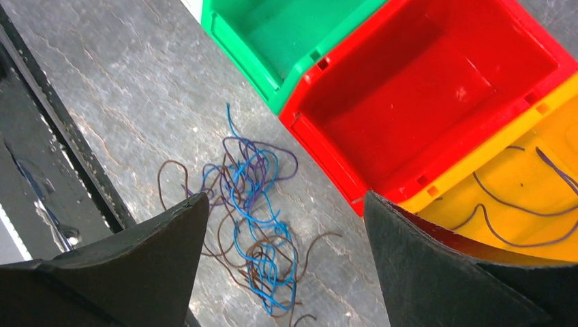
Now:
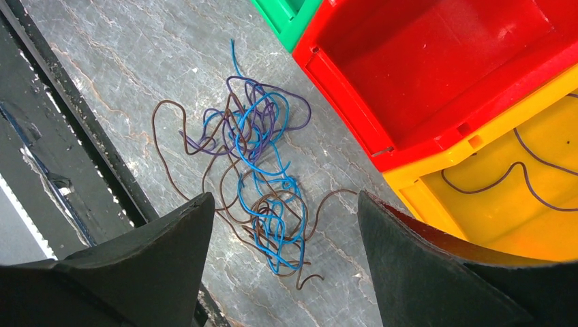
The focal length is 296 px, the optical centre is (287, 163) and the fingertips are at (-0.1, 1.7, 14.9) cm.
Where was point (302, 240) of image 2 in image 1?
[293, 282]
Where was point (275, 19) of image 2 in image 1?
[263, 89]
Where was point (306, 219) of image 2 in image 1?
[297, 261]
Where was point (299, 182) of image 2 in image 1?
[289, 227]
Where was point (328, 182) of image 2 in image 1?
[315, 226]
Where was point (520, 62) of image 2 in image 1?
[468, 120]
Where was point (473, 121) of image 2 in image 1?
[429, 173]
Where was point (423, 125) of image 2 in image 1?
[395, 173]
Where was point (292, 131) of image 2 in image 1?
[281, 181]
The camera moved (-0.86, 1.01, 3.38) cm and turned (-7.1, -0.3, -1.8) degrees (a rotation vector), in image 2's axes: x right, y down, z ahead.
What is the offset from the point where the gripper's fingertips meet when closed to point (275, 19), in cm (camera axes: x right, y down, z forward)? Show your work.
In image 1: (263, 89)
Lens distortion: small
Corrected for the turn = (263, 89) rotated by (7.1, 0.3, 1.8) degrees = (267, 48)
Parallax in y = 48 - 19 = 29 px
Pixels from centre = 48 - 163 = -115 px
Depth = (focal length * move down - pixels from centre * move ahead) / parallax = (296 * 1.01 - (-115) * 3.38) / 29 = (298.96 - (-388.7)) / 29 = 687.66 / 29 = 23.7 cm
Right of the camera ≈ -1.0 cm
Down from the camera ≈ -11.7 cm
Offset = (right, down, depth) - fingertips = (-1.0, -11.7, 23.7) - (-0.1, 1.7, 14.9) = (-0.9, -13.4, 8.8) cm
If I closed now, would that point be between the fingertips? no
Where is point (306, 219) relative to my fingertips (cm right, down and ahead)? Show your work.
In image 1: (297, 261)
Lens distortion: small
Corrected for the turn = (297, 261) rotated by (7.1, 0.3, 1.8) degrees = (296, 222)
Parallax in x = 296 - 306 = -10 px
Pixels from centre = 296 - 287 = 9 px
Depth = (focal length * move right - pixels from centre * move ahead) / parallax = (296 * (-0.86) - 9 * 3.38) / (-10) = (-254.56 - 30.42) / (-10) = -284.98 / (-10) = 28.5 cm
Right of the camera = (x - centre x) * depth / focal length = (306 - 287) * 28.5 / 296 = 1.8 cm
Down from the camera = (y - centre y) * depth / focal length = (219 - 163) * 28.5 / 296 = 5.4 cm
Offset = (right, down, depth) - fingertips = (1.8, 5.4, 28.5) - (-0.1, 1.7, 14.9) = (1.9, 3.7, 13.6) cm
If I closed now, would that point be between the fingertips? no
